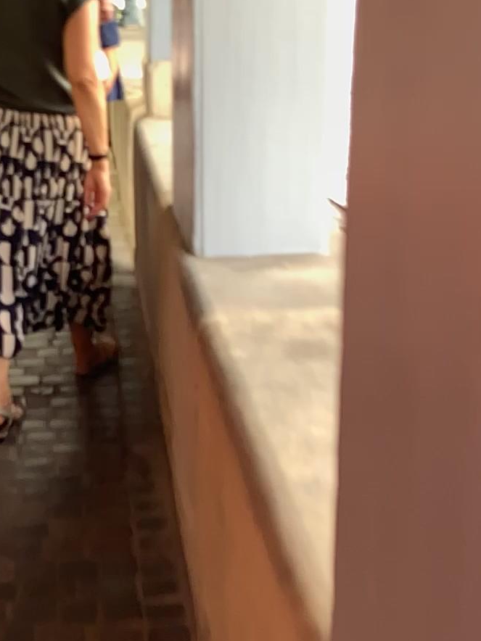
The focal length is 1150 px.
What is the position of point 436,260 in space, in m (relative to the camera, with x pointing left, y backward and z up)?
(-0.13, -0.77, 0.04)

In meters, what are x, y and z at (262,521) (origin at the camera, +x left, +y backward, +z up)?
(-0.03, -1.58, -0.28)

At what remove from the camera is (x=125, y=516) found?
2.92 metres

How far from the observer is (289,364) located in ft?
6.42

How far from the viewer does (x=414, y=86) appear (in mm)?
801

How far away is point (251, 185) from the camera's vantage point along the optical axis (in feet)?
8.34

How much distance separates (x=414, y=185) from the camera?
0.81 m

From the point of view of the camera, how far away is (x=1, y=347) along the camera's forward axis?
11.1 ft

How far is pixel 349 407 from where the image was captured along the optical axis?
102cm

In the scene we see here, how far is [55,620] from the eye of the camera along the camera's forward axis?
2.49 meters

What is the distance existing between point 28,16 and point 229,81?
2.71 ft

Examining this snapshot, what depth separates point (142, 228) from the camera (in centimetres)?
311

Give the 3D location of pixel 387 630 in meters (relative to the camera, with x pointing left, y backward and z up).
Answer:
(-0.12, -0.95, -0.25)
